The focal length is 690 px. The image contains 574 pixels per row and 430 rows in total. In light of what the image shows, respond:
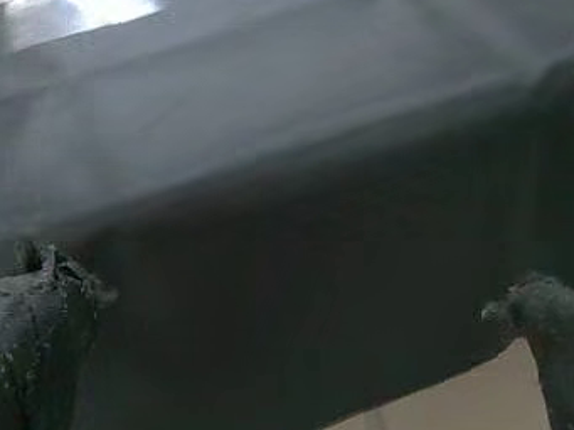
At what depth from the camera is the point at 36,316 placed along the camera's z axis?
0.081 m

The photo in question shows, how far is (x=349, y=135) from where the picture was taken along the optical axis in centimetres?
29.0

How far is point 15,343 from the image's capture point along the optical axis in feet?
0.247

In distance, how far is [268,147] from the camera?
28.8cm

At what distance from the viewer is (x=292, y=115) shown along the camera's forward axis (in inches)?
11.80

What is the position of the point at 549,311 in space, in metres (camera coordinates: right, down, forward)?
(0.037, 0.014, 0.099)

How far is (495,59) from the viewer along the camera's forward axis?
12.09 inches

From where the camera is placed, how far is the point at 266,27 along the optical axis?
0.354m

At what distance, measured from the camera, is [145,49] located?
0.359 m

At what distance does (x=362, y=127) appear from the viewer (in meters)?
0.291

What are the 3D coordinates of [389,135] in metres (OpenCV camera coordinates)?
(0.043, -0.033, 0.291)
